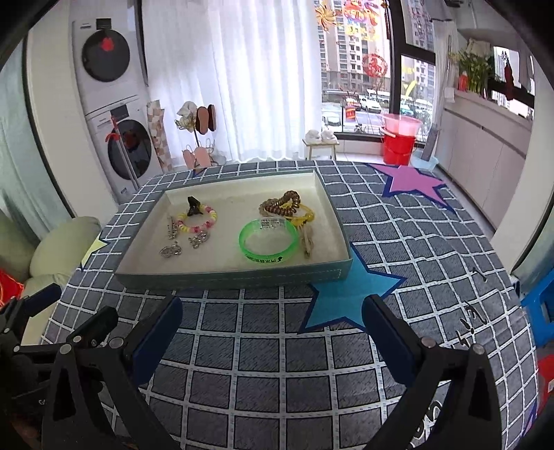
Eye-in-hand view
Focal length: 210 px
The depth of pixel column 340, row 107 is 161.9 cm.
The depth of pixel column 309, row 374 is 15.5 cm.
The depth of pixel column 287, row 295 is 22.1 cm.
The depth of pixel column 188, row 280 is 21.8 cm.
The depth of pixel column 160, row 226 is 33.2 cm.
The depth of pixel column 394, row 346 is 6.7 cm.
